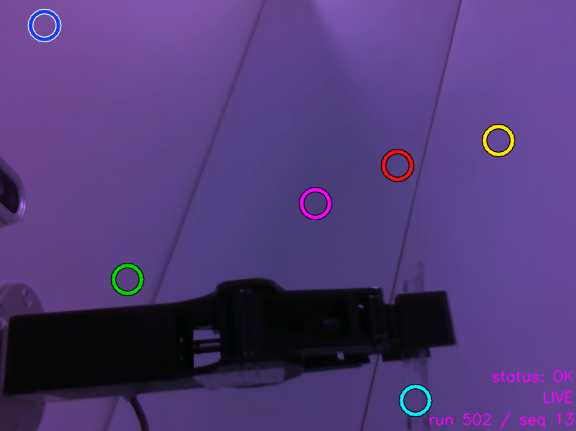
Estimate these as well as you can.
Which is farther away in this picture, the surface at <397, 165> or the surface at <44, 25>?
The surface at <44, 25> sits farther back.
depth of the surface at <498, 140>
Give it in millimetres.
I'd say 602 mm.
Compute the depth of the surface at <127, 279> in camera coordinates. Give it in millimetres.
I'd estimate 848 mm.
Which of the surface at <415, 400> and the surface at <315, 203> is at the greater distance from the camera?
The more distant is the surface at <315, 203>.
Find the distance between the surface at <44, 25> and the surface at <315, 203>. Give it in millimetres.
Around 430 mm, point to point.
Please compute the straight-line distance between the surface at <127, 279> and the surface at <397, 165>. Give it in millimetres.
They're about 428 mm apart.
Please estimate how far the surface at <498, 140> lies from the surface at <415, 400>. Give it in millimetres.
About 278 mm apart.
